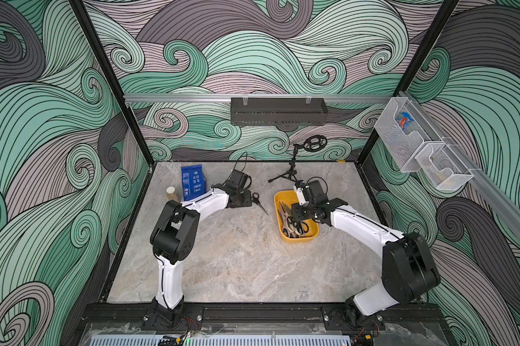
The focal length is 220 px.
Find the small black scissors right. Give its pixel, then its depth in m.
(257, 201), 1.061 m
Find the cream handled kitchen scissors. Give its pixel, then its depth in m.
(283, 216), 0.989 m
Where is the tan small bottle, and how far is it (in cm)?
(170, 191), 97.5 cm
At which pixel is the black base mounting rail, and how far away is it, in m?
(98, 317), 0.758 m
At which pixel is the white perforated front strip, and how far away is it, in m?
(98, 342), 0.708 m
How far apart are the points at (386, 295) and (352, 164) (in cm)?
83.2
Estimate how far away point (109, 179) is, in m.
0.912
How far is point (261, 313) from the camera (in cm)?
77.2
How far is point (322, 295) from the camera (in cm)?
80.1
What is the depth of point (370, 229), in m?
0.521
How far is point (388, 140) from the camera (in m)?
0.910
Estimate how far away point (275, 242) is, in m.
0.935
